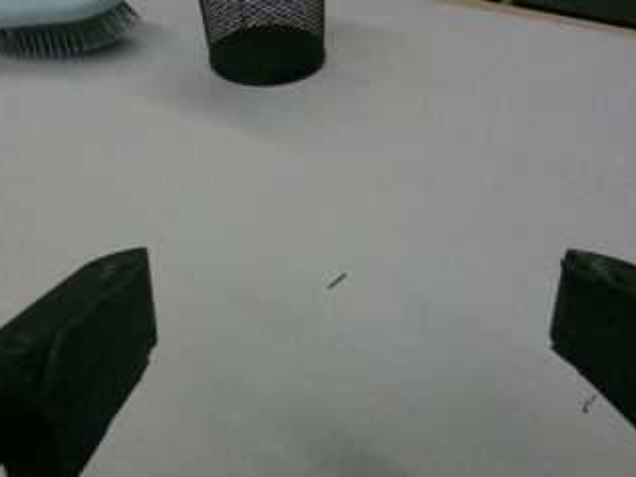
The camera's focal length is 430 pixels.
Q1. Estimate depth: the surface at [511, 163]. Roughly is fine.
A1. 0.23 metres

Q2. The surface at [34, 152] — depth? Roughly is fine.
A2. 0.23 metres

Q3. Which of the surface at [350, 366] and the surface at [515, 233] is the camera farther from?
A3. The surface at [515, 233]

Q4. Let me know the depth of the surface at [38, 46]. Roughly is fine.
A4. 0.31 metres

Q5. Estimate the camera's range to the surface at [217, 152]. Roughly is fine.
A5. 0.23 metres

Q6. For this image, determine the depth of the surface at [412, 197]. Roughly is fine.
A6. 0.21 metres

